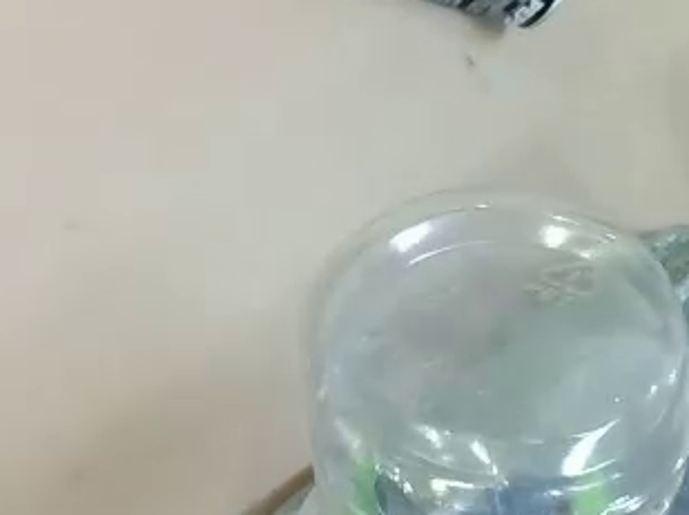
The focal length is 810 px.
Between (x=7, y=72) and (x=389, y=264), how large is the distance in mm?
249

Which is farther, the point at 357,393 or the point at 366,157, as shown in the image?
the point at 366,157

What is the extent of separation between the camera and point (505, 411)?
3.59 inches

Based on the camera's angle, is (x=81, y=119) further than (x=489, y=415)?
Yes

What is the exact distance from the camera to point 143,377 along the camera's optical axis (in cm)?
31.4

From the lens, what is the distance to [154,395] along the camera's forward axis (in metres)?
0.314

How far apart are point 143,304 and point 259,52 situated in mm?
115

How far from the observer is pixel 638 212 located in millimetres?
400

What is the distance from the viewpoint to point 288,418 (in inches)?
13.10

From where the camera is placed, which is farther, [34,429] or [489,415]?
[34,429]

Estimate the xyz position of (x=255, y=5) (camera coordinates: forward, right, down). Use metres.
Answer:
(0.335, -0.039, -0.108)

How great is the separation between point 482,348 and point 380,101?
0.878ft

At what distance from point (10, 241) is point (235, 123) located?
10.3 centimetres

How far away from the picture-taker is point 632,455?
9.0 cm

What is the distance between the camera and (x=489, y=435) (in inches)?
3.53

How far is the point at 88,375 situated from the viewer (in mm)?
306

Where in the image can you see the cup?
(498, 391)

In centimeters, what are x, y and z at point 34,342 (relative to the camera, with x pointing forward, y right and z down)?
(30.0, -12.2, 3.2)
